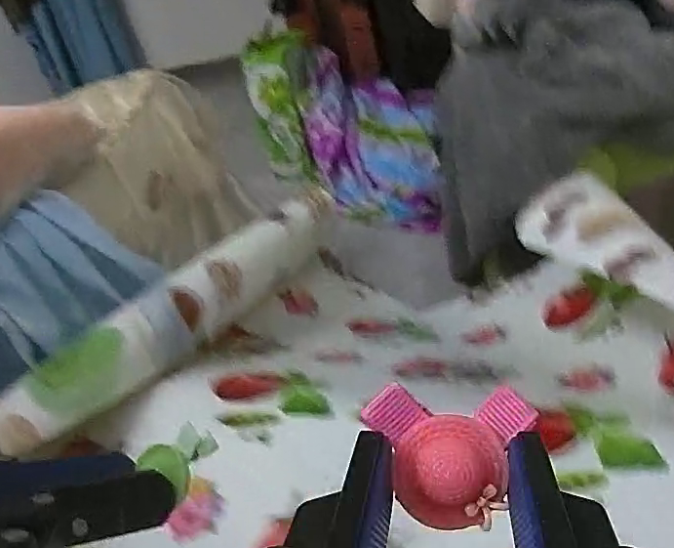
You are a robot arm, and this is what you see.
With the spot at (452, 483) set to zero depth, the spot at (242, 301) sits at 51.7 cm.
Of the spot at (436, 181) and the spot at (554, 273), the more distant from the viewpoint is the spot at (436, 181).
As the crow flies, the spot at (554, 273) to the spot at (242, 301) is 35.3 cm.
The spot at (308, 261) is at a depth of 80.6 cm.
Along the camera's viewing axis, the spot at (469, 477) is 11.3 cm out.
